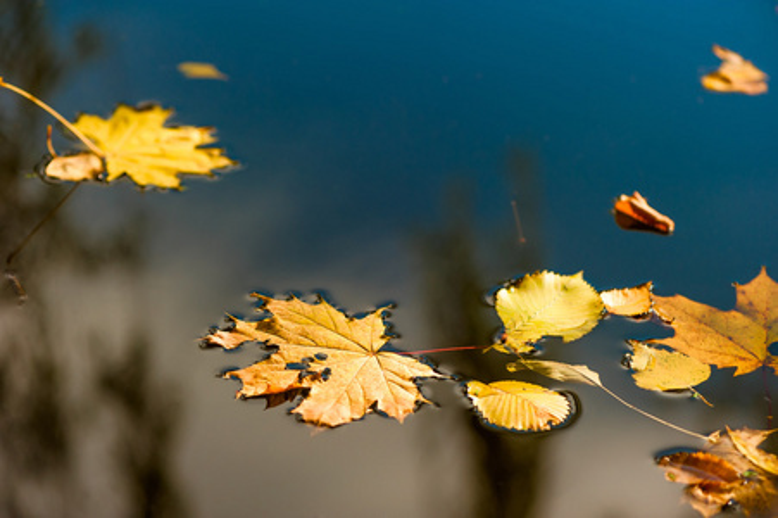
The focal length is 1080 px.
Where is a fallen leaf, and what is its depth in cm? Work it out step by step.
Location: (326, 363)
Endpoints: (211, 334), (425, 399)
Size in the image = √((425 - 211)² + (399 - 334)²) = 224 px
Physical size ≈ 12.2 cm
Depth = focal length × physical size / size in the image = 1080 × 12.2 / 224 = 58.8 cm
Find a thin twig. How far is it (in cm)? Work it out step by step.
Location: (40, 225)
Endpoints: (6, 268), (78, 183)
Size in the image = √((78 - 6)² + (268 - 183)²) = 111 px
Physical size ≈ 6.8 cm
Depth = focal length × physical size / size in the image = 1080 × 6.8 / 111 = 66.2 cm
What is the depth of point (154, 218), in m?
0.700
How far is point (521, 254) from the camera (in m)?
0.699
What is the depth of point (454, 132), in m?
0.830
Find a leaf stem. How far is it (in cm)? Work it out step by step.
Location: (651, 415)
Endpoints: (597, 385), (706, 439)
Size in the image = √((706 - 597)² + (439 - 385)²) = 122 px
Physical size ≈ 6.6 cm
Depth = focal length × physical size / size in the image = 1080 × 6.6 / 122 = 58.4 cm
